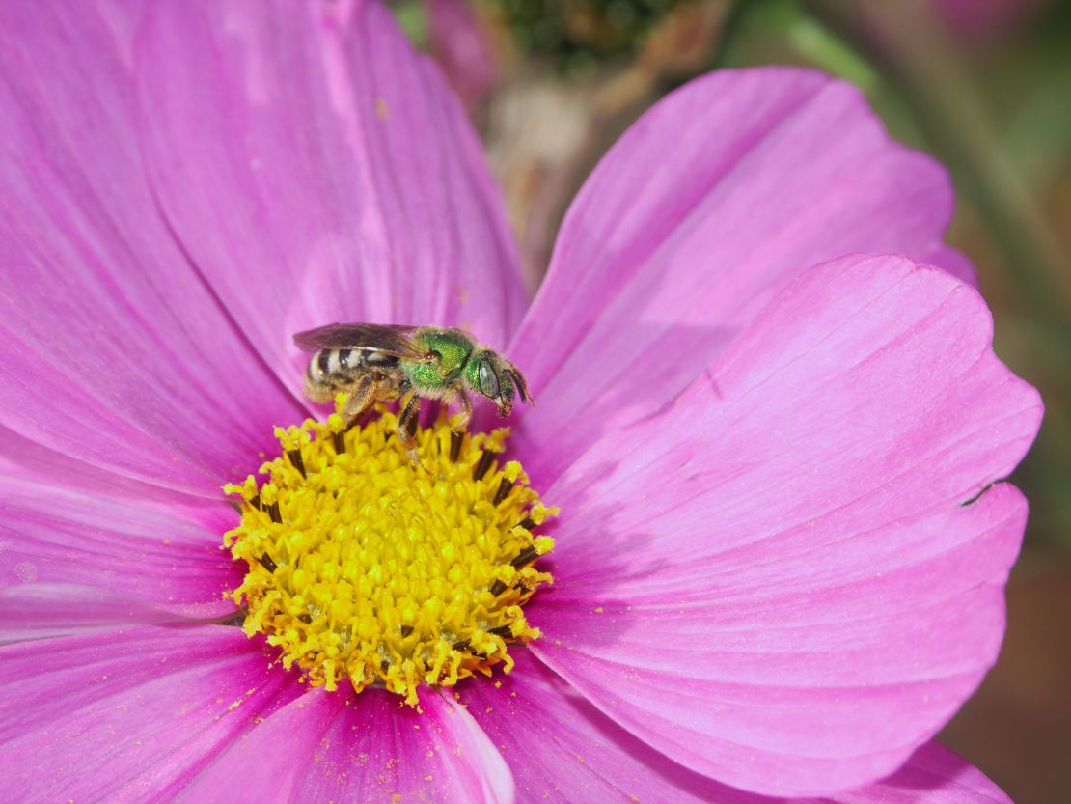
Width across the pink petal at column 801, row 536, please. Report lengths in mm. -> Roughly 23 millimeters.
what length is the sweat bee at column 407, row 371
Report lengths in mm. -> close to 11 millimeters
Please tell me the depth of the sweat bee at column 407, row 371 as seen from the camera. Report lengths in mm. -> Roughly 92 millimeters.
